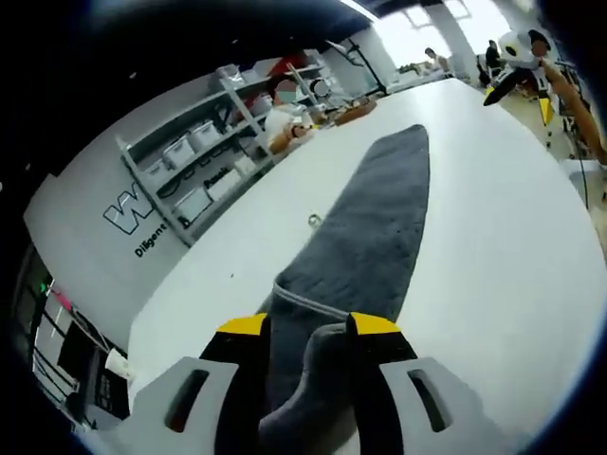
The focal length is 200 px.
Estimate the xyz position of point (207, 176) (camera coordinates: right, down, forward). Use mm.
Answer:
(-1379, -699, 2463)

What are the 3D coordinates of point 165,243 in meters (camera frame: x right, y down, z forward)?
(-1.749, 0.191, 2.028)

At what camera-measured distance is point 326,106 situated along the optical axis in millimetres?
1526

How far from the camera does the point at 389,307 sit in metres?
0.158

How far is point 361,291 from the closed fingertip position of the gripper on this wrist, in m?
0.081

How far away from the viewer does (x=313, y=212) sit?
40.8cm

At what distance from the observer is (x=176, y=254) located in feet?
6.968

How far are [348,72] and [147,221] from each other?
515.5 centimetres

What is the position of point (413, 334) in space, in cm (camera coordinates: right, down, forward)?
(8.7, 8.8, 13.3)

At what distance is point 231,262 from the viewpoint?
44.3 cm

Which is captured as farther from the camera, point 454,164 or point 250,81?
point 250,81

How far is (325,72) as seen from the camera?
3.774 meters

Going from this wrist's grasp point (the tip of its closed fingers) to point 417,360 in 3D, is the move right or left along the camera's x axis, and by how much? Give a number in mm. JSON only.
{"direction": "right", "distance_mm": 45}

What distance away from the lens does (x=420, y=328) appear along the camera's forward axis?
133mm

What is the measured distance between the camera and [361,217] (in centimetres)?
28.1

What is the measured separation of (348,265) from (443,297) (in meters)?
0.111

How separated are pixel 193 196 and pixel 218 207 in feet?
1.200

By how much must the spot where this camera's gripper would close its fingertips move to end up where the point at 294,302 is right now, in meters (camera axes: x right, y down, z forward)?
(-0.011, 0.030, 0.080)

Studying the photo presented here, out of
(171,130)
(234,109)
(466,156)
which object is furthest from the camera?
(234,109)

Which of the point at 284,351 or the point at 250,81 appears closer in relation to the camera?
the point at 284,351

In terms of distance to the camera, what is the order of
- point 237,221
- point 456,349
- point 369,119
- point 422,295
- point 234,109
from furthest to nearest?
point 234,109
point 369,119
point 237,221
point 422,295
point 456,349

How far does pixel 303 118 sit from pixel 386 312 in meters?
1.571

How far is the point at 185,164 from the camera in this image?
167.7 cm

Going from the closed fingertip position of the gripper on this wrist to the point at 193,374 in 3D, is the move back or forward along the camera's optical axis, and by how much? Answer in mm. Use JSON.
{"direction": "back", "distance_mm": 74}

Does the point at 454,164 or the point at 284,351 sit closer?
the point at 284,351

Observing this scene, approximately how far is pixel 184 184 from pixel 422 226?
272.3cm

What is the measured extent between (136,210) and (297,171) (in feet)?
7.372
